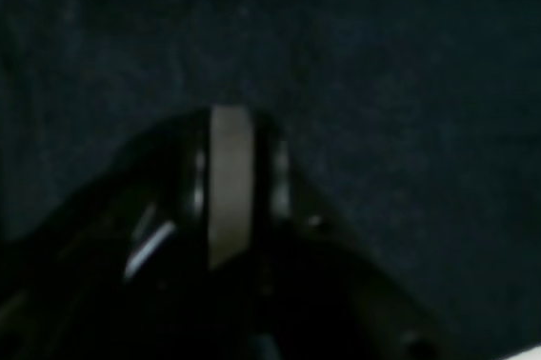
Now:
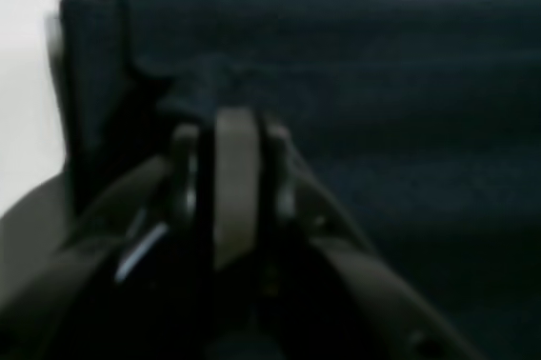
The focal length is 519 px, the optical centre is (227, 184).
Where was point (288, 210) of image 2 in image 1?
on the gripper
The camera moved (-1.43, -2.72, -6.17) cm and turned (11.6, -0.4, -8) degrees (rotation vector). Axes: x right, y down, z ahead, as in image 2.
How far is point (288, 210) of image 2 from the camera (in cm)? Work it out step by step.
Same point in image 1: it moves with the camera, so can't triangulate
Estimated depth: about 9.3 cm
